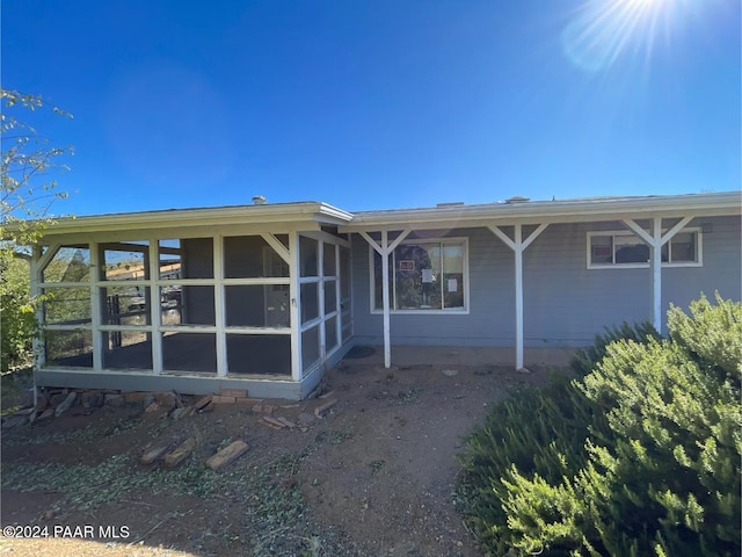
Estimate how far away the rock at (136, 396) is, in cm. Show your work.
Opposite edges: (123, 395), (150, 394)
Physical size ≈ 40.9 cm
Size in pixels = √((150 - 123)² + (395 - 394)²) = 27 px
Focal length ≈ 330 px
Distance = focal length × physical size / size in pixels = 330 × 40.9 / 27 = 499.9 cm
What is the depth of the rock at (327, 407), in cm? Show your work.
Opposite edges: (316, 417), (335, 398)
Physical size ≈ 35.8 cm
Size in pixels = √((335 - 316)² + (417 - 398)²) = 27 px
Distance = focal length × physical size / size in pixels = 330 × 35.8 / 27 = 437.6 cm
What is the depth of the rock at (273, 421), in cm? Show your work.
Opposite edges: (260, 420), (287, 424)
Physical size ≈ 34.8 cm
Size in pixels = √((287 - 260)² + (424 - 420)²) = 27 px
Distance = focal length × physical size / size in pixels = 330 × 34.8 / 27 = 425.3 cm
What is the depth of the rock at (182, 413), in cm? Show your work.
Opposite edges: (170, 416), (193, 408)
Physical size ≈ 33.5 cm
Size in pixels = √((193 - 170)² + (416 - 408)²) = 24 px
Distance = focal length × physical size / size in pixels = 330 × 33.5 / 24 = 460.6 cm
